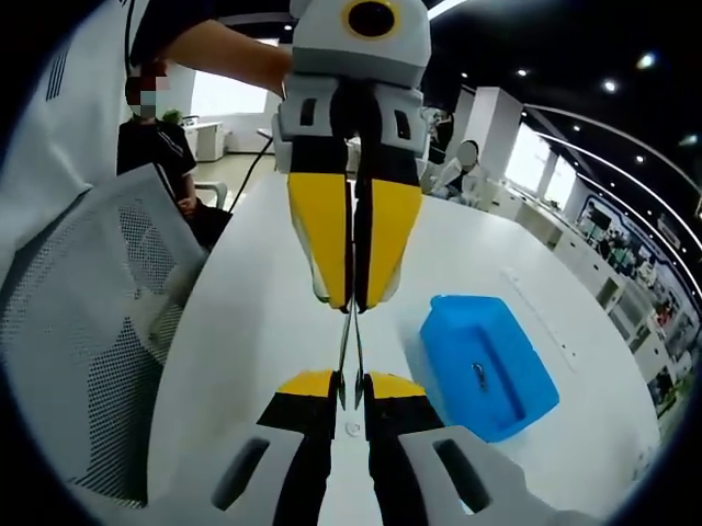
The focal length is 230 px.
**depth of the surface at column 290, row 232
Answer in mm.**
391mm

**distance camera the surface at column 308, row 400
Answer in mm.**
76mm

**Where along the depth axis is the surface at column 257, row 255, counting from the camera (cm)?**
32.0cm

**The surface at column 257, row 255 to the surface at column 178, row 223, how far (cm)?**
12.8cm

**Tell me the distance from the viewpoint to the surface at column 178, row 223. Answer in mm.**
238mm

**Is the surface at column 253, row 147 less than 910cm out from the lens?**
yep

